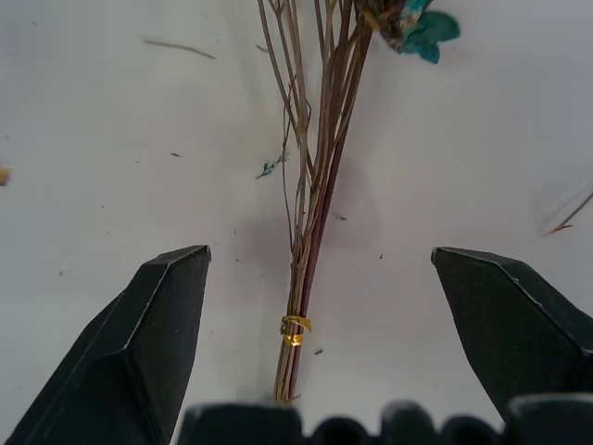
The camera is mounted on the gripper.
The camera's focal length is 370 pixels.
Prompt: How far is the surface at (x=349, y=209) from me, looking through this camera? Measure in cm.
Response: About 14.5 centimetres from the camera.

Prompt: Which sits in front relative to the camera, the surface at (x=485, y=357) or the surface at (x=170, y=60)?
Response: The nearer one is the surface at (x=485, y=357).

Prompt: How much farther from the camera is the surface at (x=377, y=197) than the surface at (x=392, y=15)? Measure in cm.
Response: Depth difference is 2.7 centimetres.

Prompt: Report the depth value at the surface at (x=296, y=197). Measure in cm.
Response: I'd say 14.4 centimetres.

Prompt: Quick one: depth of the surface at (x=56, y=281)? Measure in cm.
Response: Close to 14.0 centimetres.

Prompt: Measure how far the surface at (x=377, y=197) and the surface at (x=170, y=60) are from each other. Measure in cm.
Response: That's roughly 10.1 centimetres.

